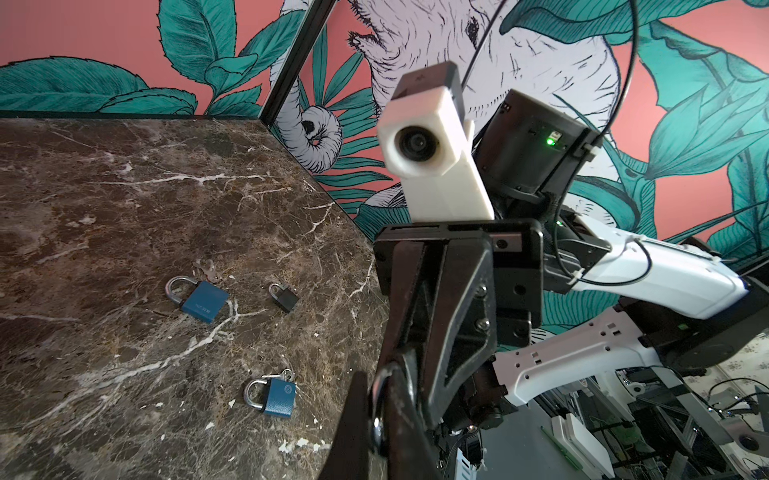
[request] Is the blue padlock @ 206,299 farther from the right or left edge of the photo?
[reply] right
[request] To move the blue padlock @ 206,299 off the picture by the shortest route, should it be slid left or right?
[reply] left
